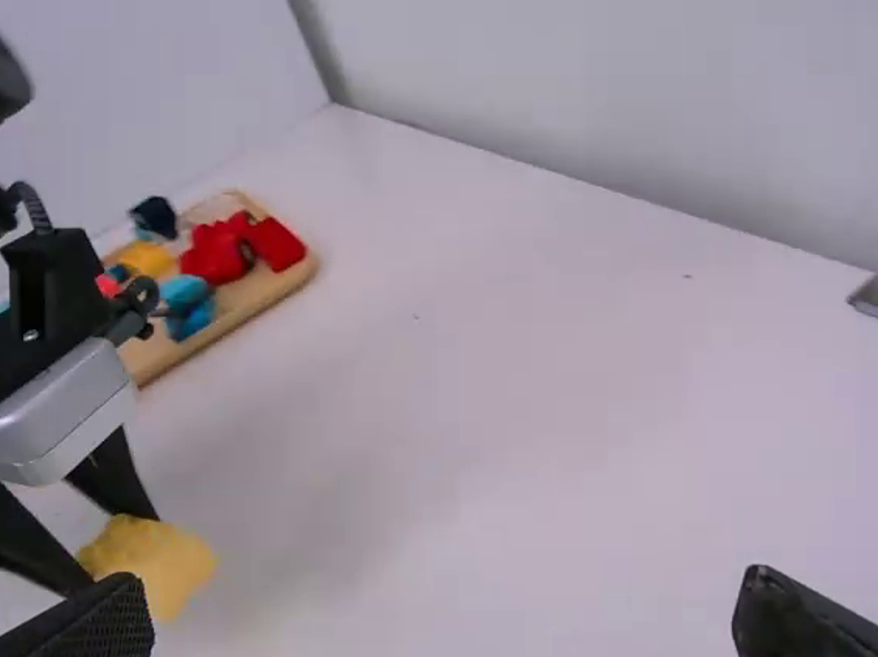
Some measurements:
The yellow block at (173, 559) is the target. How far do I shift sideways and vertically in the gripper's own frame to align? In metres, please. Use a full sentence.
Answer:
It's 0.108 m left and 0.100 m down in the gripper's frame.
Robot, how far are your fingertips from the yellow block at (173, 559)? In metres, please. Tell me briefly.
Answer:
That's about 0.189 m.
